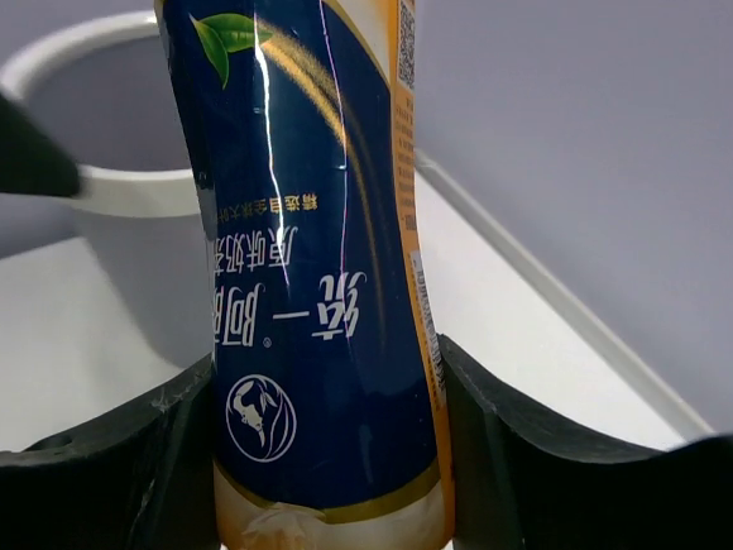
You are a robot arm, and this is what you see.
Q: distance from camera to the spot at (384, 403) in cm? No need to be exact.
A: 10 cm
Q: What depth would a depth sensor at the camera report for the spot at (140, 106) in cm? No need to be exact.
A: 48 cm
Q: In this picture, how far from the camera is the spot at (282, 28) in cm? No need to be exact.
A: 10 cm
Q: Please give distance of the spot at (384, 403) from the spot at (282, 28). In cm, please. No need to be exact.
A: 8 cm
